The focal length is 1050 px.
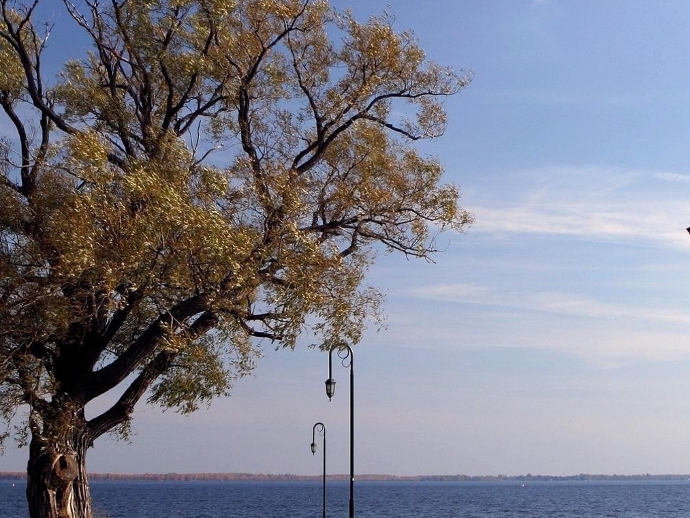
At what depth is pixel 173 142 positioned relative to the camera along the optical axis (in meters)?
21.9

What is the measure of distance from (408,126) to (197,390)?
808cm

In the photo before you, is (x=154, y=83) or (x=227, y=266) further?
(x=154, y=83)

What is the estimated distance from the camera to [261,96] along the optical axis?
2468cm

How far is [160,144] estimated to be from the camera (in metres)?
22.1

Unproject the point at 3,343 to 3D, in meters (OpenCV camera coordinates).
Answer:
(-6.91, 1.71, 21.38)

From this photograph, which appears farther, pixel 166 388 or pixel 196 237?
pixel 166 388

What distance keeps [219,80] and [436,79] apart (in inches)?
202

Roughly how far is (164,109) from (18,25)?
3.67 m

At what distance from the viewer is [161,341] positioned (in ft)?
73.5

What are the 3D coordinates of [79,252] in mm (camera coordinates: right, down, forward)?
(-4711, -115, 18766)

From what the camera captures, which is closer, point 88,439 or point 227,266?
point 227,266

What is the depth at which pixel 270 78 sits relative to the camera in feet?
80.6

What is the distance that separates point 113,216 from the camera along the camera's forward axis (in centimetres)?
1958

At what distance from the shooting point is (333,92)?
24.6 m

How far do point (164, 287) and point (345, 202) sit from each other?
5.37 meters

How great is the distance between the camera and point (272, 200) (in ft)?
72.8

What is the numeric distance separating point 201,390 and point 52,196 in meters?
6.12

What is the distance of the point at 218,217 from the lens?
20.3 meters

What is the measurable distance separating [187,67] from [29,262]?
5671 mm

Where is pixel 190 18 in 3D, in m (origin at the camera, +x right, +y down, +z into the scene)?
(-3.44, -5.34, 23.53)
